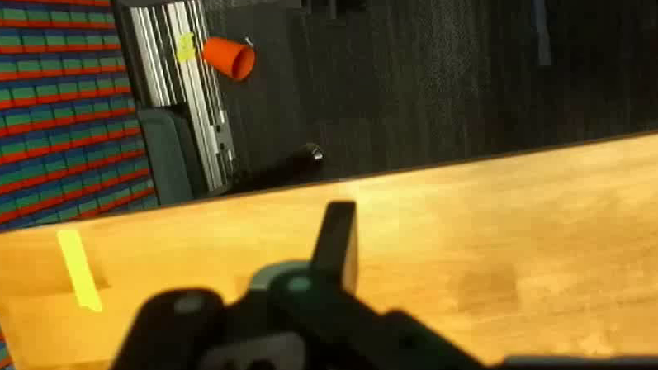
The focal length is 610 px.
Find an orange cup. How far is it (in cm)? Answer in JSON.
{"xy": [230, 56], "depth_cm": 128.7}
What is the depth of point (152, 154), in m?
1.260
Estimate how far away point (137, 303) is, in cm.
61.1
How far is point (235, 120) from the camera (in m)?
1.394
